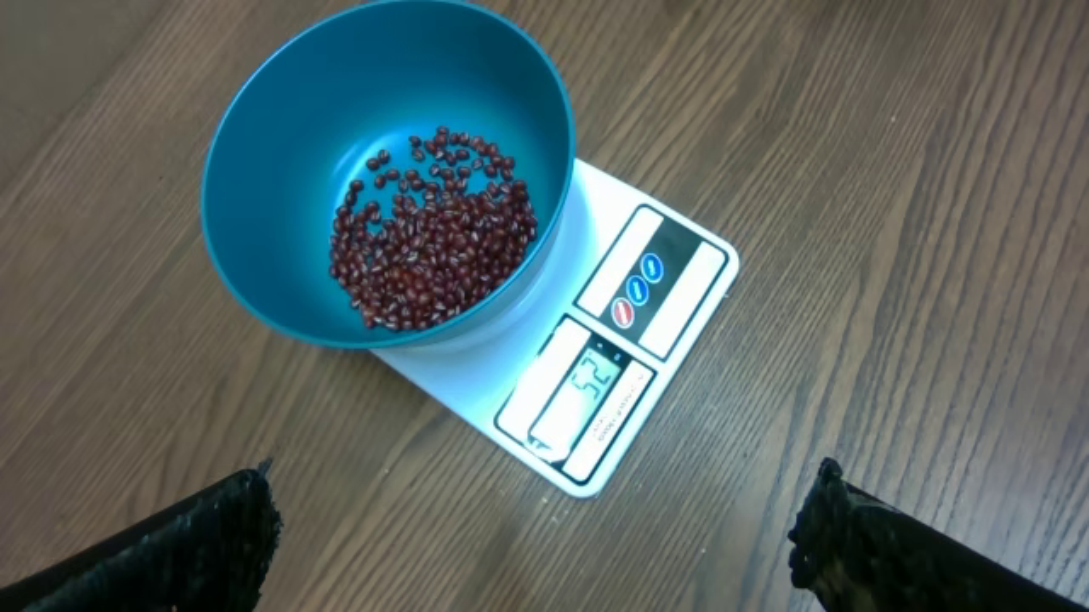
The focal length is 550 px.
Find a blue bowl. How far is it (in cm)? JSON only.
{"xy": [405, 67], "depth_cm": 28.5}
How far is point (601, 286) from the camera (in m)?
0.287
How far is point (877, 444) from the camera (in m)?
0.265
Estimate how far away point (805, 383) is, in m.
0.278
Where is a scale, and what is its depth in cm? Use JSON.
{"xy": [553, 376], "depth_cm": 27.8}
